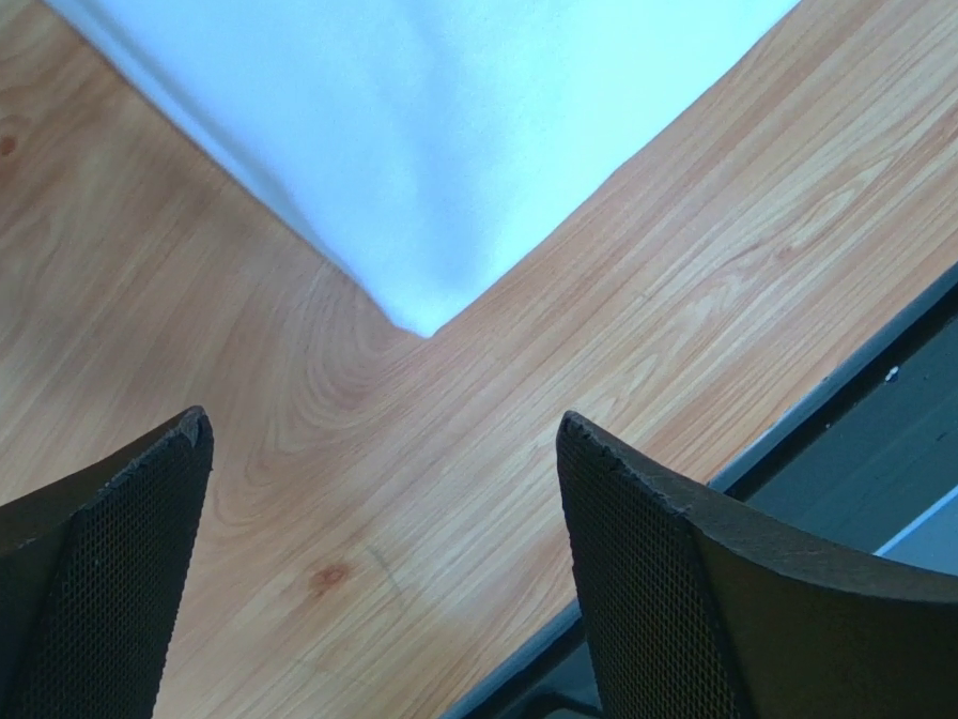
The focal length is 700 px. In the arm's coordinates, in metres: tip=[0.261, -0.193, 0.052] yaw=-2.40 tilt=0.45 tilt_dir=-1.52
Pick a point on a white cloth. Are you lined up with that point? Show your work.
White cloth: pixel (420, 91)
Spot straight below the gripper: (333, 330)
Offset right in the image ~ 0.016 m
Offset up in the image ~ 0.064 m
Image right, in the arm's axes = (cos(yaw), sin(yaw)) = (cos(-2.40), sin(-2.40)) = (-0.737, -0.675)
Image up, in the arm's axes = (-sin(yaw), cos(yaw)) = (0.675, -0.737)
Move = offset right * image right + offset up * image up = 0.016 * (-0.737, -0.675) + 0.064 * (0.675, -0.737) = (0.031, -0.058) m
Target = tip + move = (0.261, -0.193) + (0.031, -0.058) = (0.292, -0.251) m
Length of the move = sqrt(0.031**2 + (-0.058)**2) = 0.066 m
Lined up (within 0.02 m)? 0.066 >= 0.02, so no
